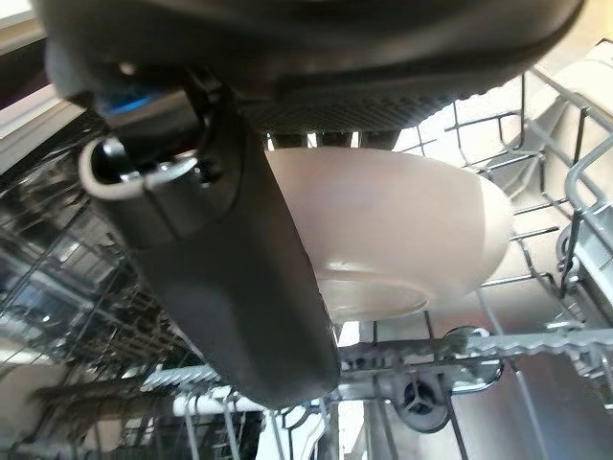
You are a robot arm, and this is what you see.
<question>Which is the more distant of point (102, 182) and point (312, 227)? Return JSON.</question>
<answer>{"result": "point (312, 227)"}</answer>
<question>10 centimetres: is point (253, 335) farther than that from the camera? Return JSON.</question>
<answer>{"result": false}</answer>
<question>Q: distance between point (102, 182) and point (394, 159) in cm? Return JSON.</question>
<answer>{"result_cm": 7.8}</answer>
<question>how far between point (334, 247) and point (286, 290)
(Unit: cm) Return JSON.</question>
<answer>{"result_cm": 3.0}</answer>
